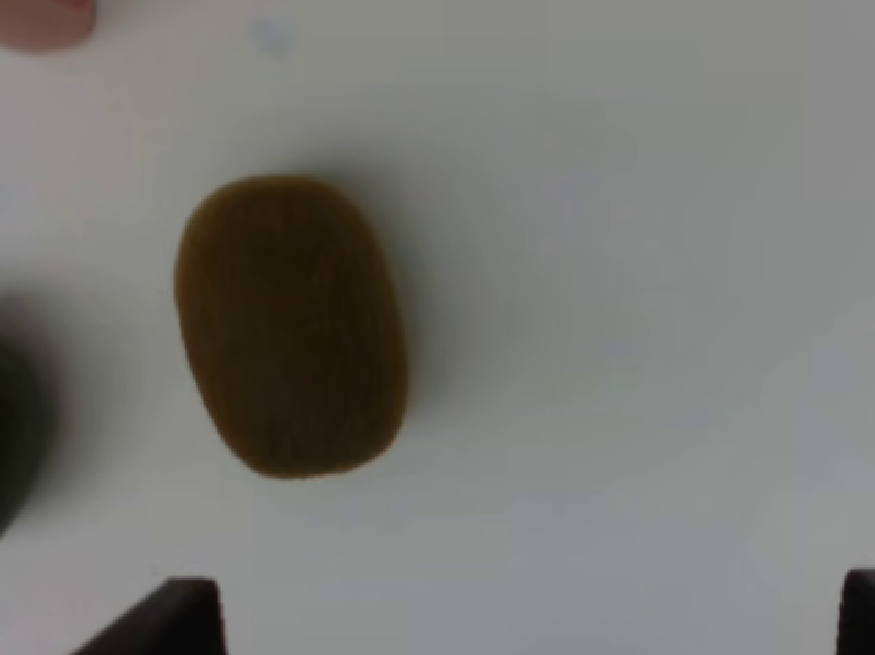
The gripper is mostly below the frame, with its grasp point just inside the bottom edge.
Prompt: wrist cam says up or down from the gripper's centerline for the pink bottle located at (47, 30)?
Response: It has to go up to point at the pink bottle located at (47, 30).

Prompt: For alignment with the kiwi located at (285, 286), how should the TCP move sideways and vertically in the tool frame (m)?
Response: The offset is 0.060 m to the left and 0.003 m up.

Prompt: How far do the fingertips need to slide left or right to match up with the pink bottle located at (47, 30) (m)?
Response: From here, 0.122 m to the left.

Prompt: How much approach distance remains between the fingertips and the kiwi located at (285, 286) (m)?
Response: 0.140 m in the pointing direction.

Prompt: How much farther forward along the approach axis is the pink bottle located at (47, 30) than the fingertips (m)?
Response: 0.166 m.

